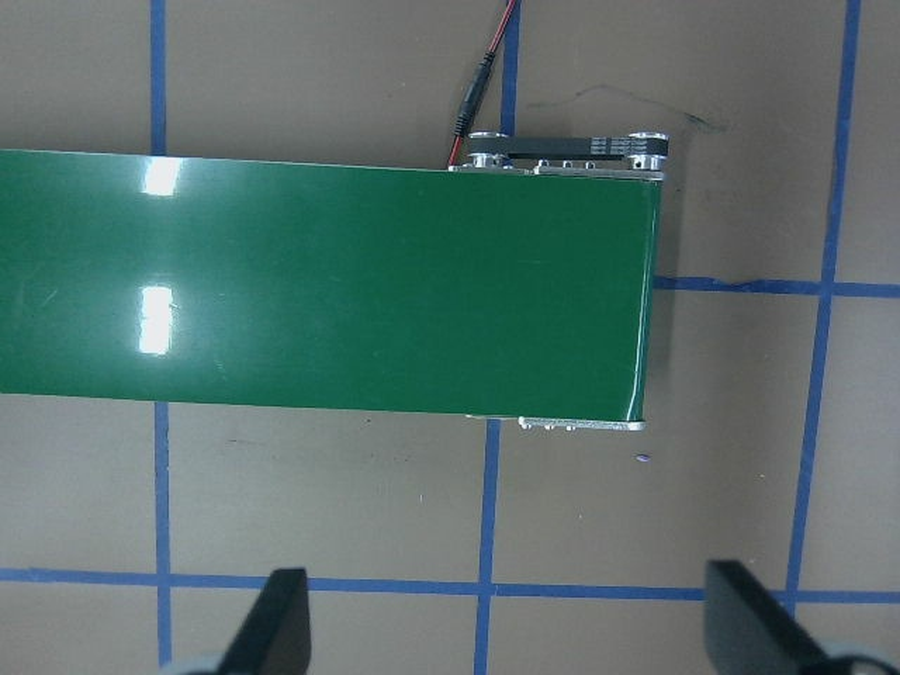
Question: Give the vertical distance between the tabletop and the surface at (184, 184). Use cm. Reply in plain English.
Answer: The surface at (184, 184) is 6.7 cm above the tabletop.

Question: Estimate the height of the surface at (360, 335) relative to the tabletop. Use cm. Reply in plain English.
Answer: The surface at (360, 335) is 6.9 cm above the tabletop.

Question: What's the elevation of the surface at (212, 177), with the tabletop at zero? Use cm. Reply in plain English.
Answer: Relative to the tabletop, the height of the surface at (212, 177) is 6.7 cm.

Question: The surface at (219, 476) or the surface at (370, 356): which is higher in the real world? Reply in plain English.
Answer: The one that's higher is the surface at (370, 356).

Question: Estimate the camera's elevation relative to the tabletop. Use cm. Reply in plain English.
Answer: The lens's height over the tabletop is 46.9 cm.

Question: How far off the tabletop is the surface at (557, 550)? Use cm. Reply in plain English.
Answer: Measured up from the tabletop, the surface at (557, 550) is at 0.0 cm.

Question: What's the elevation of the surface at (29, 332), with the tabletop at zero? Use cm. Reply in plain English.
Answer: Measured up from the tabletop, the surface at (29, 332) is at 6.9 cm.

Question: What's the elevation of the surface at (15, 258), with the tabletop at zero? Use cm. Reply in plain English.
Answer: Relative to the tabletop, the height of the surface at (15, 258) is 6.8 cm.

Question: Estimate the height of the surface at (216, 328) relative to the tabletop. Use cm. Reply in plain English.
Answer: Measured up from the tabletop, the surface at (216, 328) is at 6.8 cm.

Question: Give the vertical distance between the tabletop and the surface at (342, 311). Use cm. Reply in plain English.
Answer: The surface at (342, 311) is 6.8 cm above the tabletop.

